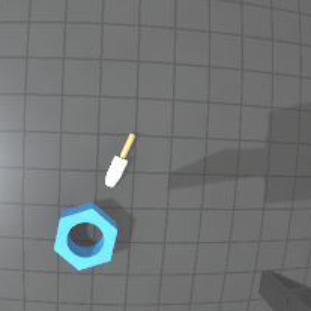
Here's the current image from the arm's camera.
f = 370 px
> So how far is the plug seen at (119, 164) from the nut seen at (89, 252)? Round it. Tell me briefly.
They're about 6 cm apart.
> Could you estimate how far the plug seen at (119, 164) is from the camera? Round it. Tell me briefly.
Roughly 25 cm from the viewpoint.
> So how far away from us is point (128, 310) in this picture? Round it. Tell me briefly.
27 cm from the camera.
> Determine whether the nut seen at (89, 252) is positioned at a distance of less than 20 cm from the camera. Return a boolean.
False
